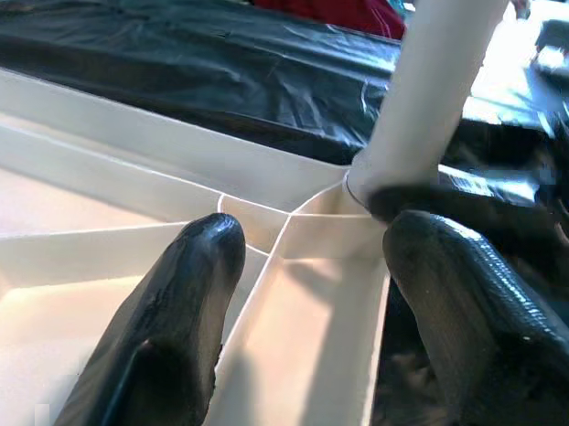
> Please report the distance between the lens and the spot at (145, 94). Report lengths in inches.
Its depth is about 11.5 in.
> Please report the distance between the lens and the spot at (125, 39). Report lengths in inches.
Its depth is about 15.6 in.
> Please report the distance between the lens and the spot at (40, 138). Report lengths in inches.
Its depth is about 7.8 in.
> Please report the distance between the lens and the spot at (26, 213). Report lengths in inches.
Its depth is about 7.4 in.
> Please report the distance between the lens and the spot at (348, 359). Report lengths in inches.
Its depth is about 5.8 in.
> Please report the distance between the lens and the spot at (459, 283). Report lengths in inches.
Its depth is about 2.7 in.
